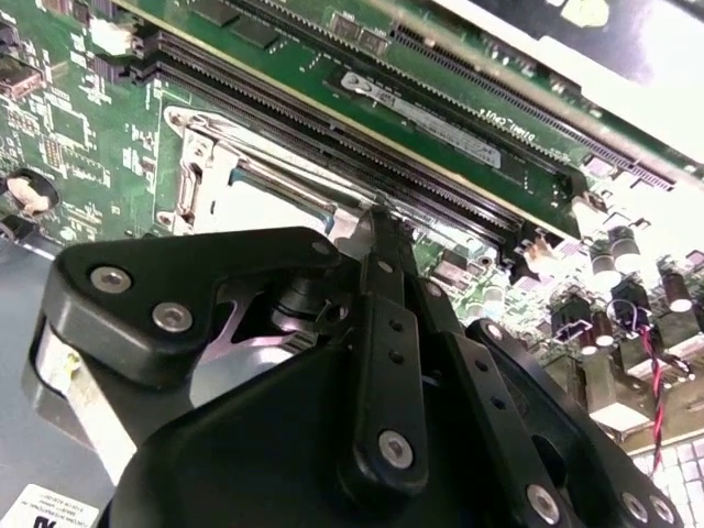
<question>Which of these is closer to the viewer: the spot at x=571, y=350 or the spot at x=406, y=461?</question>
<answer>the spot at x=406, y=461</answer>
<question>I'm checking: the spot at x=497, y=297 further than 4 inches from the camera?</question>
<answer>yep</answer>
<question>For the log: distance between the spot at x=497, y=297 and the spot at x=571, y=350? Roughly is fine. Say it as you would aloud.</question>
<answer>two inches</answer>
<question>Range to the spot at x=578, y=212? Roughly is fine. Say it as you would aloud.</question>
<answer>five inches</answer>
